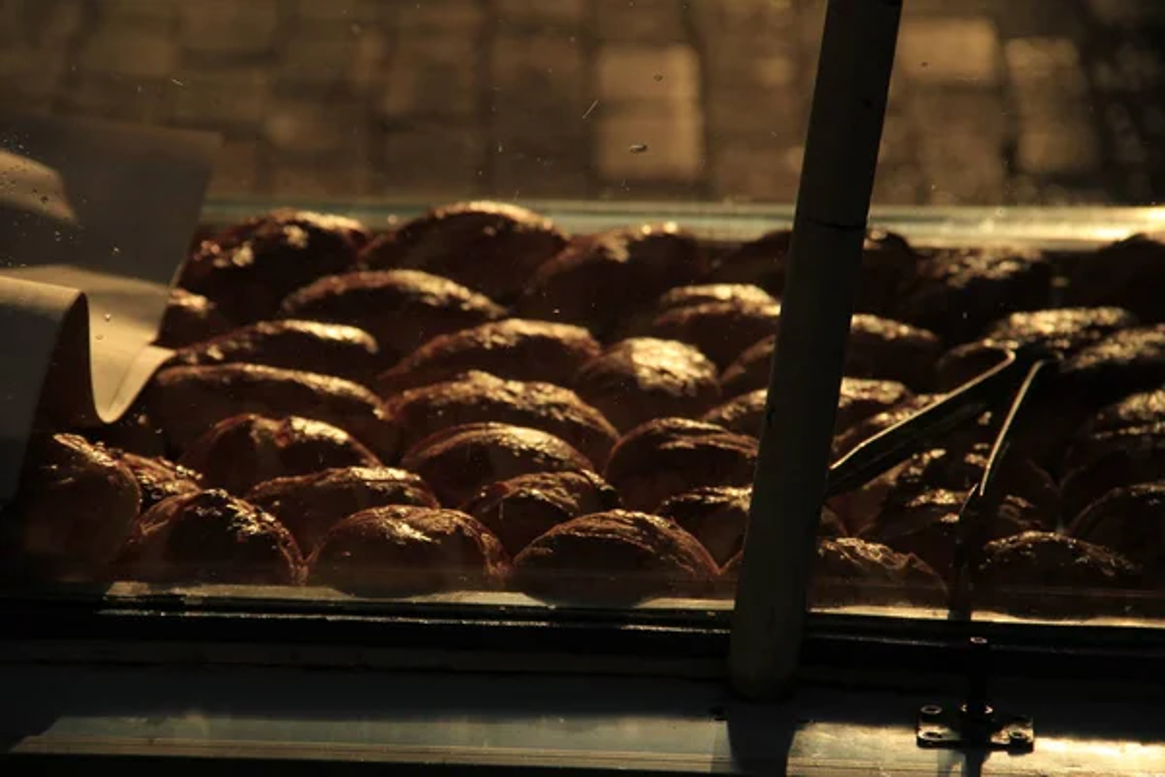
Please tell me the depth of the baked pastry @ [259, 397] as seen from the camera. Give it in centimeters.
Approximately 145.5 cm.

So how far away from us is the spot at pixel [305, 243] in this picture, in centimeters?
Roughly 167.0 cm from the viewpoint.

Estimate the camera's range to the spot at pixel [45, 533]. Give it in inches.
Looks like 50.9 in.

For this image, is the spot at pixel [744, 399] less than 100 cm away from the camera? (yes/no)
no

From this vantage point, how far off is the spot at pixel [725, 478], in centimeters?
Around 137.6 cm.

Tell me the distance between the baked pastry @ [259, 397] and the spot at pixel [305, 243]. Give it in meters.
My estimate is 0.232 m.

